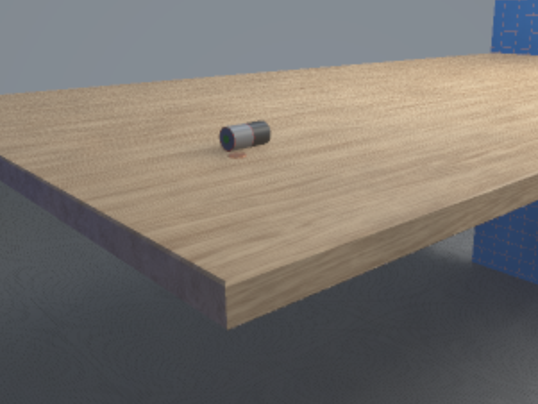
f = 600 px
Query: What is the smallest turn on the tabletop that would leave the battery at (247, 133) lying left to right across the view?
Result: 42°
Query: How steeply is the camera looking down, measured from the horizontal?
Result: 18°
